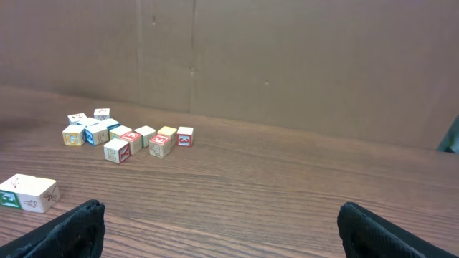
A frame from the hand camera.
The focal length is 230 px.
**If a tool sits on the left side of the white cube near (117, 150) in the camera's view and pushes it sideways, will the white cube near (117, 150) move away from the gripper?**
no

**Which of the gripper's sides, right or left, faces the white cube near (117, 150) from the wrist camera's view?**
left

